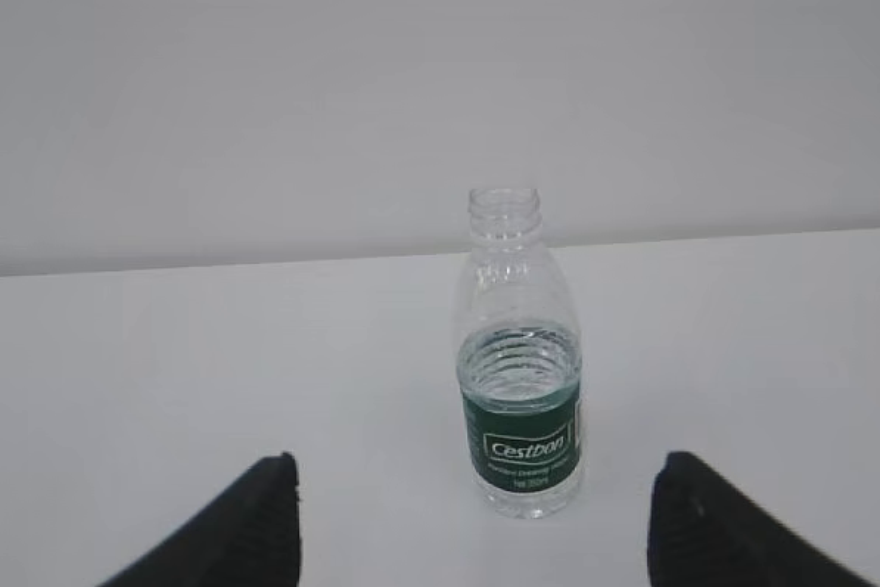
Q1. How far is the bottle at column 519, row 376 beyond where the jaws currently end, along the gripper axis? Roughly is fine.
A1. 19 cm

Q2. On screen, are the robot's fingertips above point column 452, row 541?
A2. Yes

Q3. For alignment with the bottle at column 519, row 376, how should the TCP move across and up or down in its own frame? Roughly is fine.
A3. Right by 3 cm, down by 8 cm

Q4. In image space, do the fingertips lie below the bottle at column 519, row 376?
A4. Yes

